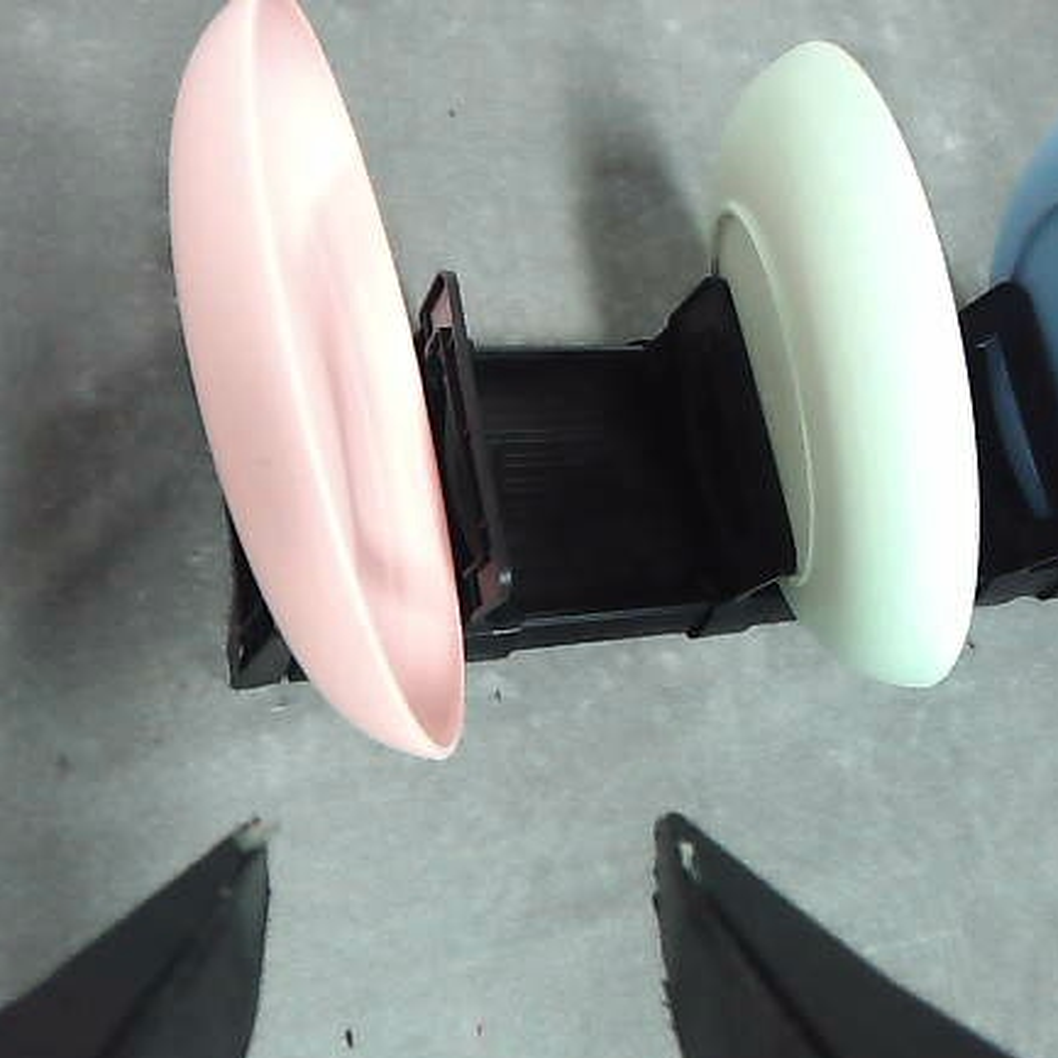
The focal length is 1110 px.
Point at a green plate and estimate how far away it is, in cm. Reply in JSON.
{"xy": [851, 367], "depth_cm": 28.1}
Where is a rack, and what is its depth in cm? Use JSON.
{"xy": [585, 487], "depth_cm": 42.3}
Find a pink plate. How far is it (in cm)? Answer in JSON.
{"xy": [313, 419], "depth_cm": 20.8}
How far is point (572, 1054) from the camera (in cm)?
36.9
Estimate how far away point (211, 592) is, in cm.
37.2
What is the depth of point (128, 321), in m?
0.39
